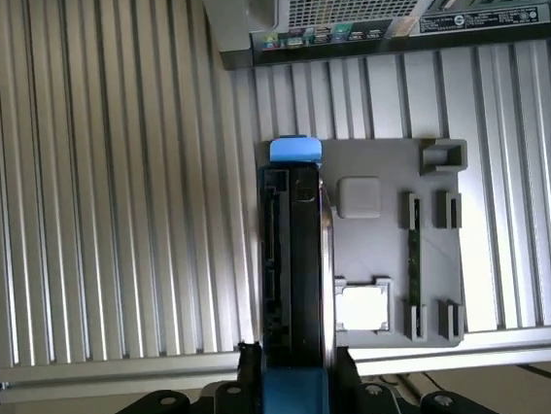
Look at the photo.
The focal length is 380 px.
What's the z-distance of the point at [453, 118] from the camera? In centimeters, please. Tell me briefly. That's 40.4 centimetres.
Tell me how far into the scene the point at [287, 118] sits, measured from the camera. In centimeters, please. Tell me briefly. It's about 40.4 centimetres away.
Check which of the point at [304, 120] and the point at [319, 361] is farther from the camera. Tell me briefly. The point at [304, 120] sits farther back.
Need depth of the point at [29, 197] from the camera. In centimeters, please. Tell me briefly. Estimated at 40.1 centimetres.
How far away does the point at [352, 10] sit from the point where this was shot? In centimeters, please. Tell me briefly. It's about 33.1 centimetres away.
What depth does the camera see the point at [414, 235] at? In centimeters, please. Tell me briefly. 38.6 centimetres from the camera.
